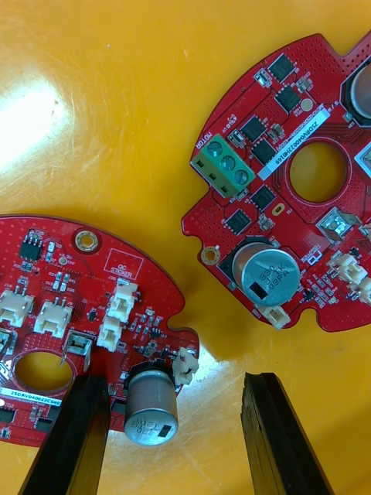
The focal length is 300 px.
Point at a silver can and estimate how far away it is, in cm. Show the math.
Position in the image: (152, 402)
Edges: (125, 404), (176, 404)
Span in the image = 176 - 125 = 51 px
Actual span ≈ 1.5 cm
Distance from the camera = focal length × actual span / span in the image = 300 × 1.5 / 51 = 8.8 cm
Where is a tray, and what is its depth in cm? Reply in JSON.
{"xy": [185, 193], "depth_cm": 9.7}
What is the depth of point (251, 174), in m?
0.079
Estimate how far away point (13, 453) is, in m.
0.114
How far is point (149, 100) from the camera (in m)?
0.089
